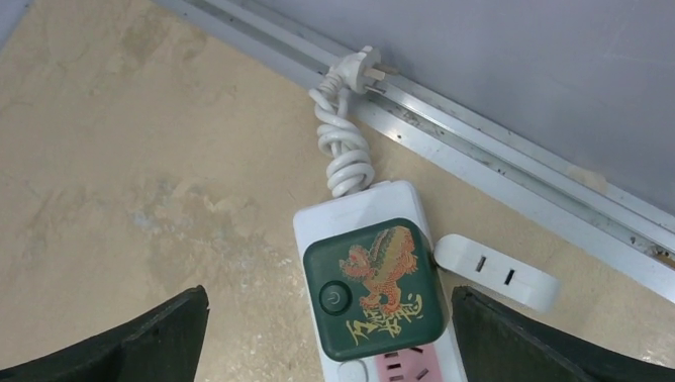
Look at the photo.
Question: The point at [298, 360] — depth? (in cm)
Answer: Approx. 28.4 centimeters

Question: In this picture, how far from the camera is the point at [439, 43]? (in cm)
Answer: Approx. 26.1 centimeters

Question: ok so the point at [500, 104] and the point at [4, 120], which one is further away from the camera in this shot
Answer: The point at [4, 120]

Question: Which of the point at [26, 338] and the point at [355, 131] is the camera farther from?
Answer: The point at [26, 338]

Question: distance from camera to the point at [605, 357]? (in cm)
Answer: Approx. 8.0 centimeters

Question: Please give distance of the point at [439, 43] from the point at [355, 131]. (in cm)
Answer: Approx. 7.1 centimeters

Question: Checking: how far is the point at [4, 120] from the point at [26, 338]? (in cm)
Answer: Approx. 20.5 centimeters

